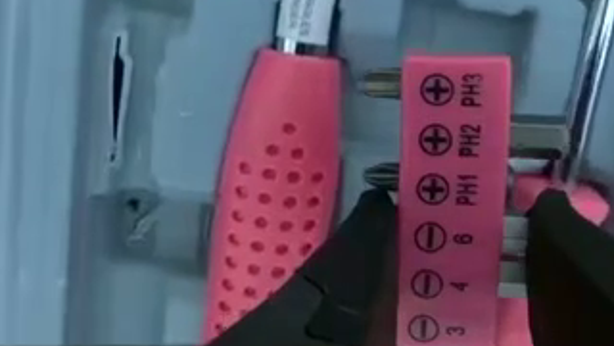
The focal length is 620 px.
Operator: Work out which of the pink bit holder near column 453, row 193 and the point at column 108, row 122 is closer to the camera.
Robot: The pink bit holder near column 453, row 193 is closest.
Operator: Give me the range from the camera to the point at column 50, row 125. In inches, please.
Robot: It's roughly 4.7 inches from the lens.
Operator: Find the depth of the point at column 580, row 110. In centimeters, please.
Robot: Roughly 11.5 centimeters.
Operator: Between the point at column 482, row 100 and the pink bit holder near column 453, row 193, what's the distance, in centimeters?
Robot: Best guess: 1.6 centimeters.
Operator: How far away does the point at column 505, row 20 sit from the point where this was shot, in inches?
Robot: Close to 4.5 inches.
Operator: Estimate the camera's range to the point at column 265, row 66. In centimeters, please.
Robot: 11.5 centimeters or so.
